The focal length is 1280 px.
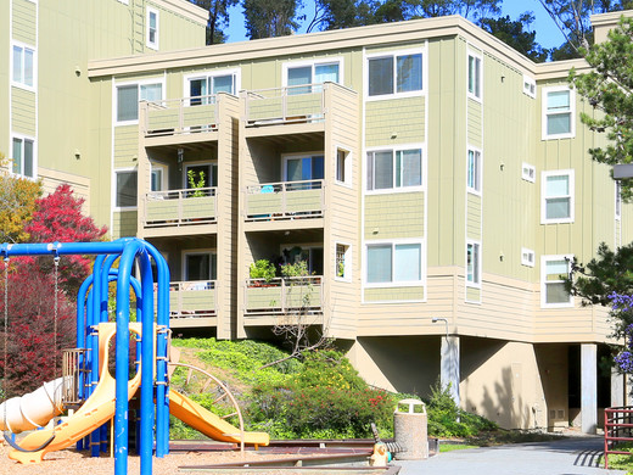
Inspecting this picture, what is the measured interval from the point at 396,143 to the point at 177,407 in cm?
1859

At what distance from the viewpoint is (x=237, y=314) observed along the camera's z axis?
130 ft

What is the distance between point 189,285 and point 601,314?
14541 millimetres

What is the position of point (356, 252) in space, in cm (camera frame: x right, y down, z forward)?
(125, 48, 4062)

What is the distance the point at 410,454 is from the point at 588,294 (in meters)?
7.43

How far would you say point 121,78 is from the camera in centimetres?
4409

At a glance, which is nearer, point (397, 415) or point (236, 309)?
point (397, 415)

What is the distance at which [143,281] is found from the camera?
1915 centimetres

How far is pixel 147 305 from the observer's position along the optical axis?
61.8 ft

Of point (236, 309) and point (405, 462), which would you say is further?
point (236, 309)

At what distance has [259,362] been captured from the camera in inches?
1474

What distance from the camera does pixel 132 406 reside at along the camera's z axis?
893 inches

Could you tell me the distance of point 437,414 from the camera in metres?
38.1

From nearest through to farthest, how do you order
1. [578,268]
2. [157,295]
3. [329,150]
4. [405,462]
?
[157,295], [405,462], [578,268], [329,150]

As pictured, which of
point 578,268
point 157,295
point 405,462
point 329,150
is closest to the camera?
point 157,295

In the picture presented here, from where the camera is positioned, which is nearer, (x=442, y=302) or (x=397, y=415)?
(x=397, y=415)

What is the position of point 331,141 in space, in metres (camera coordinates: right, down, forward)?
(0.46, -2.92, 39.13)

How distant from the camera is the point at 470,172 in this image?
40.5 metres

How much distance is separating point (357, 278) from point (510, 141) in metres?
7.78

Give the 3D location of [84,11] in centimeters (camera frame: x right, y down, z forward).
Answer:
(-803, -782, 4418)

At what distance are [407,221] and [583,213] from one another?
838 cm

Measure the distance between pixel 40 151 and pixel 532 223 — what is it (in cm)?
1735

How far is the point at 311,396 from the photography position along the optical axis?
1186 inches
